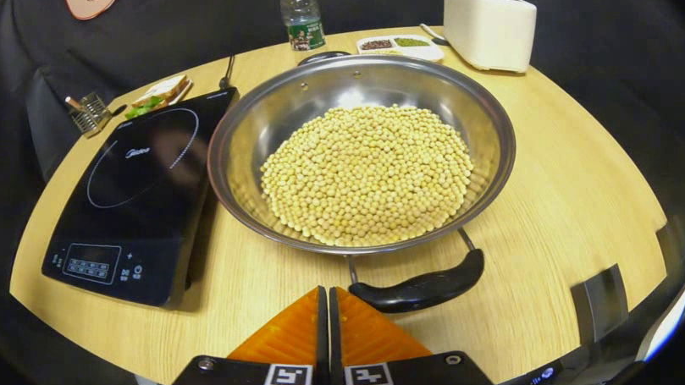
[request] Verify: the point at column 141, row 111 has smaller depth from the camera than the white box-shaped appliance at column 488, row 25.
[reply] nope
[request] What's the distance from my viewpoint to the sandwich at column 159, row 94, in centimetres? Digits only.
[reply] 42.8
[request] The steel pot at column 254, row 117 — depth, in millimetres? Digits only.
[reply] 262
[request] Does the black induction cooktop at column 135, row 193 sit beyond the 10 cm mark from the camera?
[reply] yep
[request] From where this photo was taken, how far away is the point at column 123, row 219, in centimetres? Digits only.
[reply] 21.0
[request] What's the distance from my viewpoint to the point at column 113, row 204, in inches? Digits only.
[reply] 8.9
